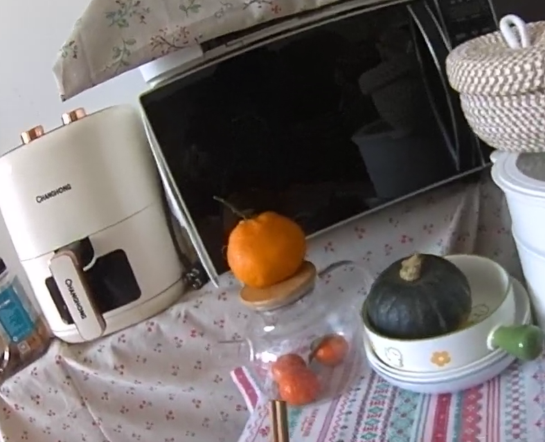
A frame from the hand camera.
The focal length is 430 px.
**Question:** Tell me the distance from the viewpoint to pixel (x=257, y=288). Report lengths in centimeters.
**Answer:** 53 centimetres.

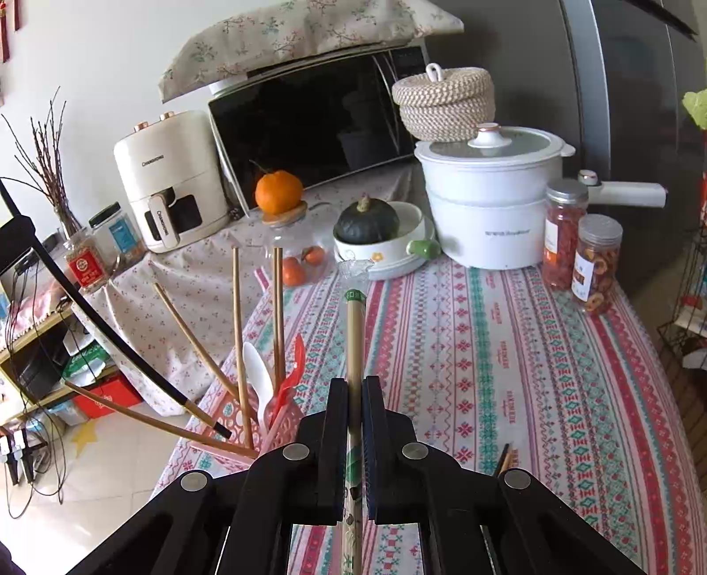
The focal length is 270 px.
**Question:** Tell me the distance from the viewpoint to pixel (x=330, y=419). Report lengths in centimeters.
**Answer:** 9 centimetres.

